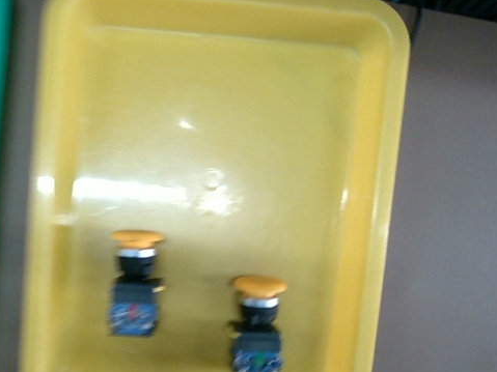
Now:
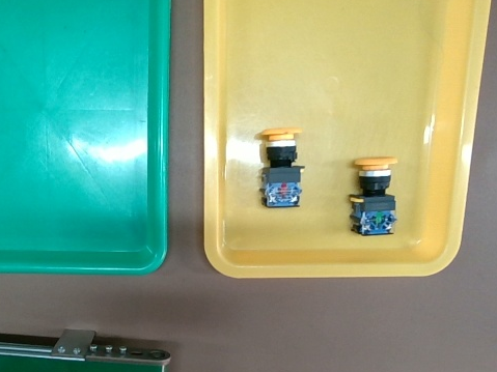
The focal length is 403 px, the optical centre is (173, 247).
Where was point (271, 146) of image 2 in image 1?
[119, 255]
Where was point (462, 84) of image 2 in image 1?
[371, 196]
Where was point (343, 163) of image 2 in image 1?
[223, 278]
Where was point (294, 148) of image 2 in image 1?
[150, 260]
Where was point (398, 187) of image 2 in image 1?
[293, 316]
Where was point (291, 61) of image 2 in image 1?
[160, 146]
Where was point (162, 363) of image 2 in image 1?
out of view
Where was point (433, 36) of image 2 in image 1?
[339, 134]
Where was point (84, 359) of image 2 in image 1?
out of view
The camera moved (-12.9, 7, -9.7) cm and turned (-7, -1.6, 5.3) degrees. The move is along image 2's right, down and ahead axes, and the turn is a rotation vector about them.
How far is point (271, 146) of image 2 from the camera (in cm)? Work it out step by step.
Same point in image 1: (119, 255)
Lens distortion: small
Corrected for the turn = (119, 255) rotated by (7, 1.6, -5.3) degrees = (129, 210)
Parallax in x = 129 - 271 = -142 px
Pixels from centre = 129 - 173 = -44 px
Depth = (focal length * move right - pixels from centre * move ahead) / parallax = (403 * (-12.9) - (-44) * (-9.7)) / (-142) = (-5198.7 - 426.8) / (-142) = -5625.5 / (-142) = 39.6 cm
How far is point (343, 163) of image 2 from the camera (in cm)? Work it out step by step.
Same point in image 1: (223, 278)
Lens distortion: small
Corrected for the turn = (223, 278) rotated by (7, 1.6, -5.3) degrees = (235, 223)
Parallax in x = 235 - 343 = -108 px
Pixels from centre = 235 - 173 = 62 px
Depth = (focal length * move right - pixels from centre * move ahead) / parallax = (403 * (-12.9) - 62 * (-9.7)) / (-108) = (-5198.7 - (-601.4)) / (-108) = -4597.3 / (-108) = 42.6 cm
